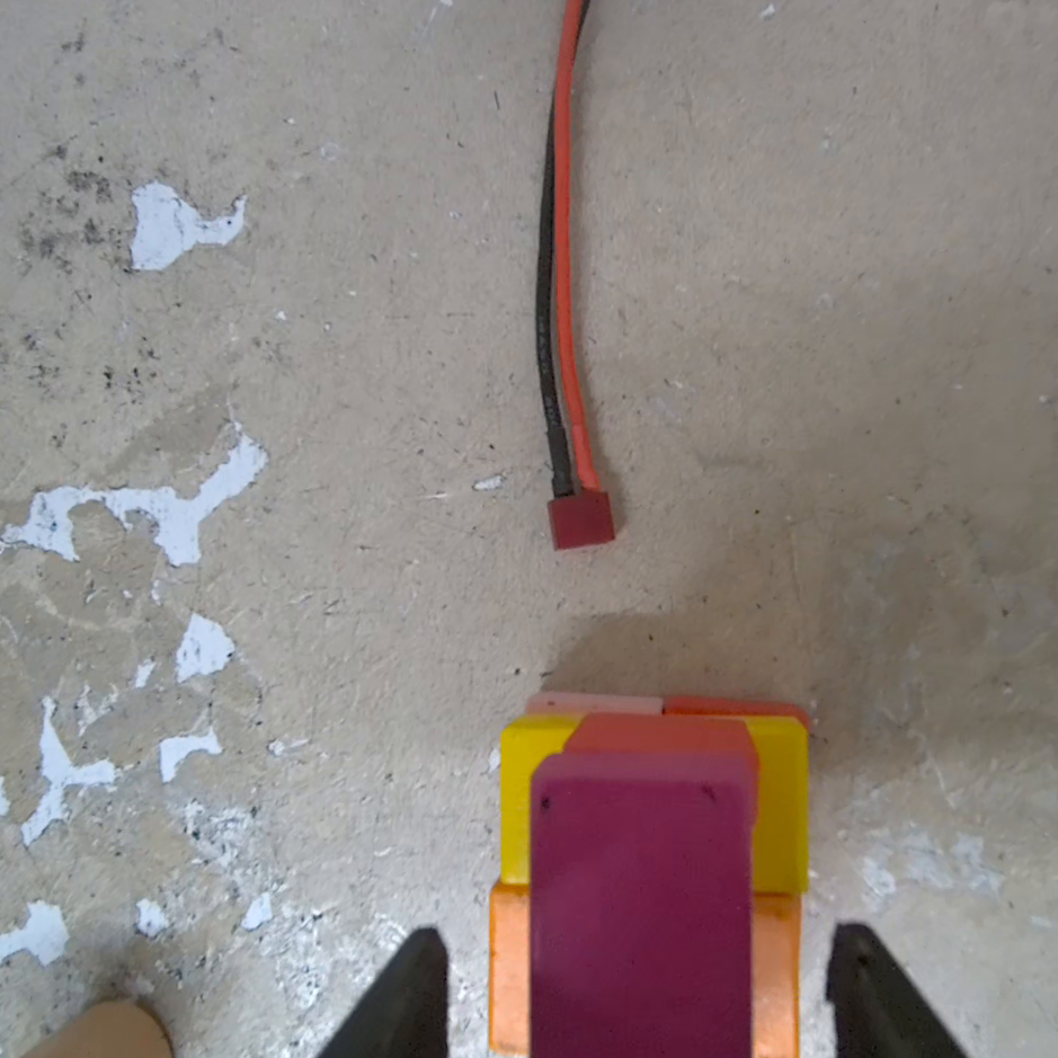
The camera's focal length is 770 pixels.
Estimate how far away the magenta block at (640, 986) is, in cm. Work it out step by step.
True size ~ 2.8 cm
Opposite edges: (531, 986), (750, 986)
Size in pixels = 750 - 531 = 219 px
Depth = focal length * true size / size in pixels = 770 * 2.8 / 219 = 9.8 cm
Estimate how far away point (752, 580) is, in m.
0.173
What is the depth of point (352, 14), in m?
0.188
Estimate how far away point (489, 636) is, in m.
0.177
